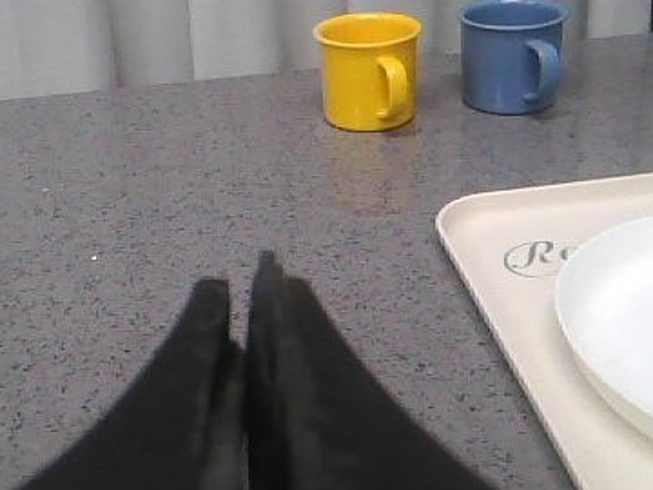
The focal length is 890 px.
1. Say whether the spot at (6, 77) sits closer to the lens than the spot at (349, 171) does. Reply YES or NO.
NO
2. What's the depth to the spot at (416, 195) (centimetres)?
55.0
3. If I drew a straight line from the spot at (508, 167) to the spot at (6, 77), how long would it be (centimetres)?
42.1
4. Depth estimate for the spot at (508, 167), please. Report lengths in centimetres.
57.9
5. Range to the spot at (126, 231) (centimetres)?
52.6
